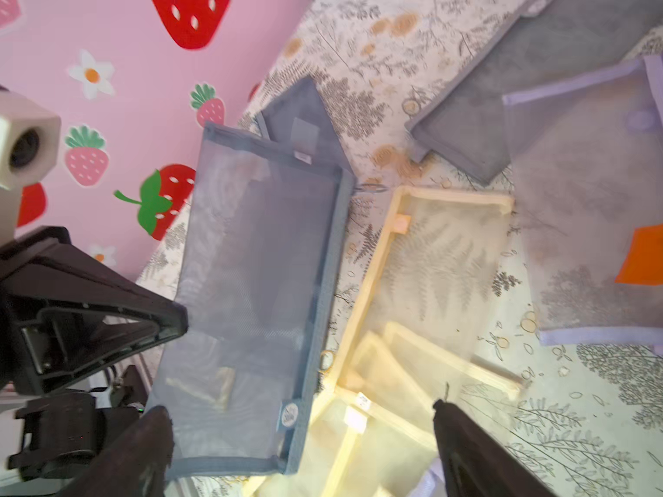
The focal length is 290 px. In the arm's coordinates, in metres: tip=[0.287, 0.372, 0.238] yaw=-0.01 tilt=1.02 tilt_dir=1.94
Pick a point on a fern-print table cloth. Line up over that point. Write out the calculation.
Fern-print table cloth: pixel (619, 429)
Where the gripper would land: (429, 416)
Offset right in the image ~ 0.124 m
Offset up in the image ~ -0.006 m
Image right, in the arm's axes = (cos(yaw), sin(yaw)) = (cos(-0.01), sin(-0.01)) = (1.000, -0.010)
Image up, in the arm's axes = (-sin(yaw), cos(yaw)) = (0.010, 1.000)
Move = offset right * image right + offset up * image up = 0.124 * (1.000, -0.010) + (-0.006) * (0.010, 1.000) = (0.124, -0.007) m
Target = tip + move = (0.287, 0.372) + (0.124, -0.007) = (0.411, 0.365) m
Length of the move = sqrt(0.124**2 + (-0.007)**2) = 0.124 m
Lined up already (within 0.02 m)? 0.124 >= 0.02, so no
